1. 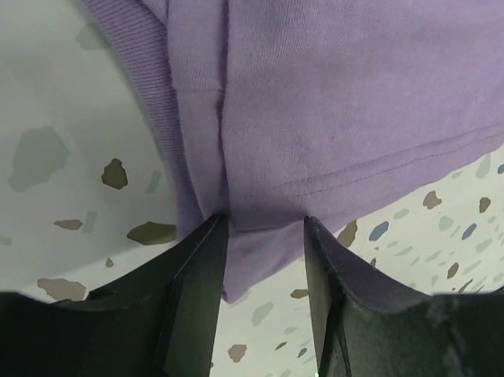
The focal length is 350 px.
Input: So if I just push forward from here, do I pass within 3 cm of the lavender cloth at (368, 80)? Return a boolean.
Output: false
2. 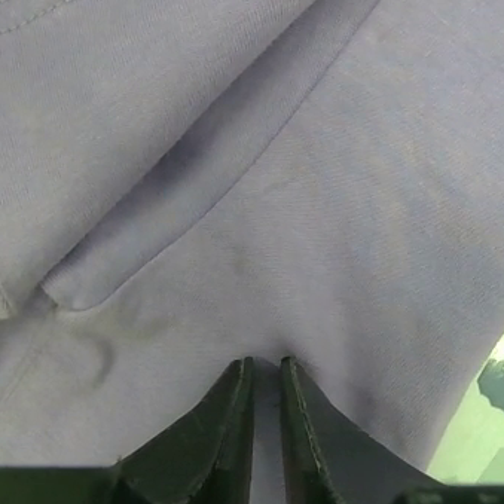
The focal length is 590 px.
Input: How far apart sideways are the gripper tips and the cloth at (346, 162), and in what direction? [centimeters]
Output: right: 1.9 cm
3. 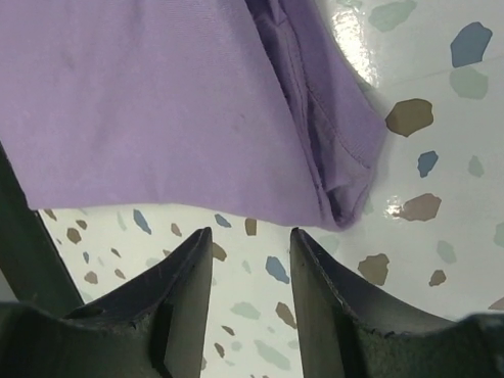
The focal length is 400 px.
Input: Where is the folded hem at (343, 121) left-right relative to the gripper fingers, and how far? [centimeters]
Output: right: 3.8 cm
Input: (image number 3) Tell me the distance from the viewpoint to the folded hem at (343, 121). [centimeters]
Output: 16.7 cm
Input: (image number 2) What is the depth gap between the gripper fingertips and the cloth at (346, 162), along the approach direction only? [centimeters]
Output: 3.1 cm
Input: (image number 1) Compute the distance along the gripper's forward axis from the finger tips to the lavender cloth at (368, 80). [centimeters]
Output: 3.3 cm
